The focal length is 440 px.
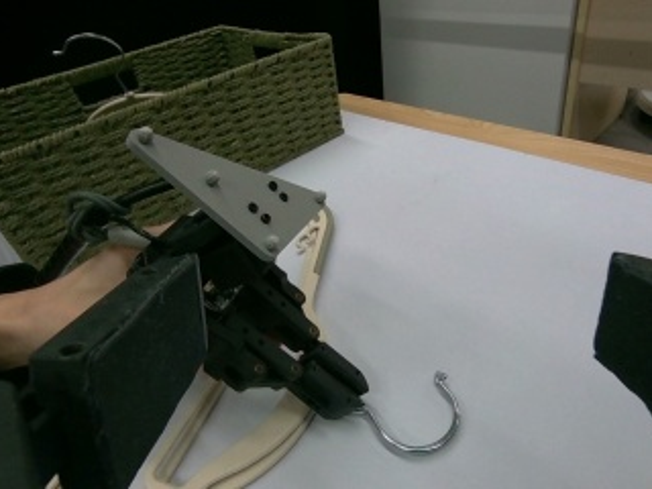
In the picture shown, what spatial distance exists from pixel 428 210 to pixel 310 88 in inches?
8.71

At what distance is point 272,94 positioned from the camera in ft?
1.613

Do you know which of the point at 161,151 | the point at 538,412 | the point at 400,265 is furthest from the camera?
the point at 400,265

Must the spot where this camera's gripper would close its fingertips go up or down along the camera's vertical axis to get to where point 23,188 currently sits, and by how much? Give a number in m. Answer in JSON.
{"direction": "up", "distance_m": 0.052}

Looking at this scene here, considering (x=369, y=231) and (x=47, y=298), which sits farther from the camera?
(x=369, y=231)

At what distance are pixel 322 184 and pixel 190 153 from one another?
307 mm

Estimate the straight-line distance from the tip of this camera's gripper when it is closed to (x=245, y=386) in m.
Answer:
0.144

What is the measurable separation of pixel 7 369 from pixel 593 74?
1.557 metres

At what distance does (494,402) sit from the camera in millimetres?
244

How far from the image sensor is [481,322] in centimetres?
29.1

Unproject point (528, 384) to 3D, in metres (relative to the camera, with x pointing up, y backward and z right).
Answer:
(-0.081, -0.248, 0.118)

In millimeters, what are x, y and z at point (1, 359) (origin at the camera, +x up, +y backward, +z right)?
(-65, -264, -183)

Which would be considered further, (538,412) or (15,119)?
(15,119)

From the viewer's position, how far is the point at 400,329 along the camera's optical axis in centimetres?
30.1

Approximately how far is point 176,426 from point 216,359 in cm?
7.6

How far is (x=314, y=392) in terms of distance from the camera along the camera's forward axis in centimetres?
23.9

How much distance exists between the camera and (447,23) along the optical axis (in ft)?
5.000

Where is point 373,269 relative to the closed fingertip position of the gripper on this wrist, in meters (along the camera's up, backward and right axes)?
(-0.014, -0.243, 0.022)

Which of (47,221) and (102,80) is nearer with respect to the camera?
(47,221)

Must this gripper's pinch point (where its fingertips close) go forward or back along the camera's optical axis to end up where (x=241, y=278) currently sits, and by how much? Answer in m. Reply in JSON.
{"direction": "forward", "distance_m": 0.107}

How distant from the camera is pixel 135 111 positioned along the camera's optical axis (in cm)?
40.9

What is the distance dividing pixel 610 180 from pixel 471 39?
4.264ft

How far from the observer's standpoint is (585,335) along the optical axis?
0.872ft

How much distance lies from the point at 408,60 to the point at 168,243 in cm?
172.0

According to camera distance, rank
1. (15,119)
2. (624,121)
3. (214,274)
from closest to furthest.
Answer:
(214,274)
(15,119)
(624,121)

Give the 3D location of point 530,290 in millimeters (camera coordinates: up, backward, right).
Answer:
(-33, -306, 147)

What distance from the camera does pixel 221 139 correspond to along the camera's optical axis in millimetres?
471
